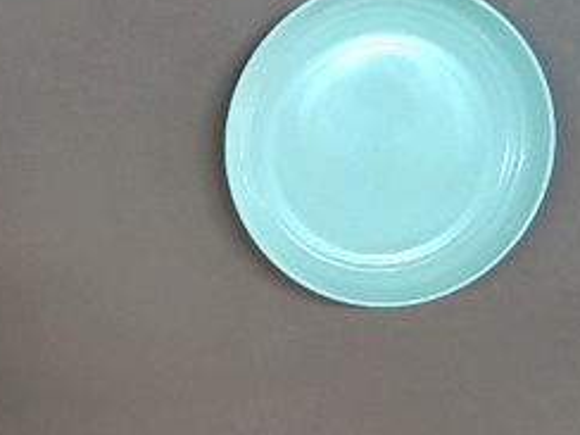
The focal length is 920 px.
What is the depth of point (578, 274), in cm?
58.9
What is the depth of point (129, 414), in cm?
60.9
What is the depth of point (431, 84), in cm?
56.2
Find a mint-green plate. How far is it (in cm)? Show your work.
Position in the image: (388, 150)
Edge pixels: (227, 141), (555, 141)
Size in the image = 555 - 227 = 328 px
Actual size ≈ 20.0 cm
Depth = focal length * actual size / size in the image = 920 * 20.0 / 328 = 56.1 cm
